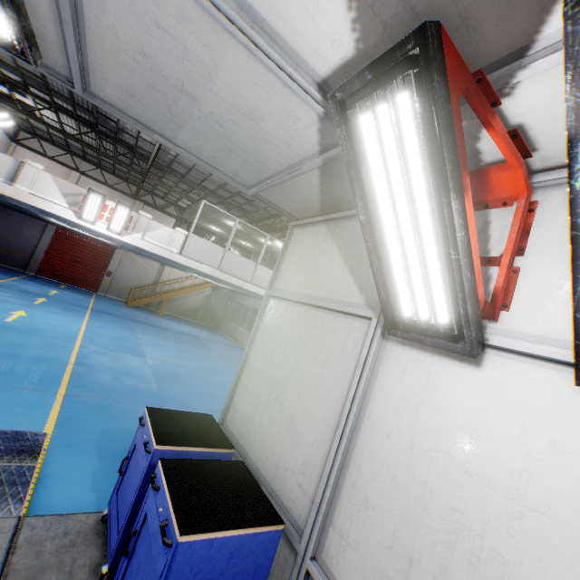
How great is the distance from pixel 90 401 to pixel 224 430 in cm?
395

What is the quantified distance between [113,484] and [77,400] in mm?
2642

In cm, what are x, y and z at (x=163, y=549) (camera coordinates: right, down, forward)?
(-80, 164, 184)

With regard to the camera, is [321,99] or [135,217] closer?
[321,99]

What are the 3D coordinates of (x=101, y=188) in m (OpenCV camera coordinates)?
(-14.46, -7.73, 22.19)

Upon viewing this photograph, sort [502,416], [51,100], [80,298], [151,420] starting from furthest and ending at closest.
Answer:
[80,298] → [51,100] → [151,420] → [502,416]

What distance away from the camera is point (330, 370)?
2.64m

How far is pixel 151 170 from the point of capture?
19.0 meters

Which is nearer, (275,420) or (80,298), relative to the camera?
(275,420)

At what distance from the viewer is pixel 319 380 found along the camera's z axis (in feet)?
8.87

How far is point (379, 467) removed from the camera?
6.49ft

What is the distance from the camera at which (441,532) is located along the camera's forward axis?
1.58 metres

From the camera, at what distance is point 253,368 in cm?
370

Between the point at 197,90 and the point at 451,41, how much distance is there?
1.75m

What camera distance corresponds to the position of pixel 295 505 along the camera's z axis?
2.42 m

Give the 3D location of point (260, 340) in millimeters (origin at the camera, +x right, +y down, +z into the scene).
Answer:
(-385, 658, 3793)

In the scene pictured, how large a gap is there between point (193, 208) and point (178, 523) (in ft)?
51.7

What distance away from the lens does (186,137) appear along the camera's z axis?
2945 millimetres

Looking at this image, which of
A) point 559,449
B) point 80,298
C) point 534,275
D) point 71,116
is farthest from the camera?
point 80,298

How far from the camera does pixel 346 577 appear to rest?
1.90 metres

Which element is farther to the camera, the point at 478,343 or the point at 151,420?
the point at 151,420

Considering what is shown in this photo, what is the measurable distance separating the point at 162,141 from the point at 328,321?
2.60 meters

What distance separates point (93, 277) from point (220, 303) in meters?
10.4
